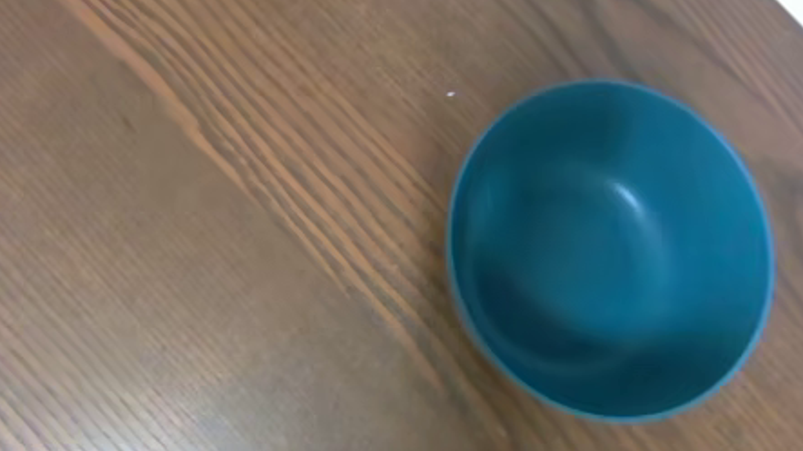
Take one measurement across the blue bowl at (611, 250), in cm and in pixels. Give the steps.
Actual size ≈ 17.0 cm
Opposite edges: (610, 82), (610, 421)
Size in pixels = 421 - 82 = 339 px
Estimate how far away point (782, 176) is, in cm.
37.5
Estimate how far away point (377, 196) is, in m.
0.34
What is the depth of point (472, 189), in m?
0.32
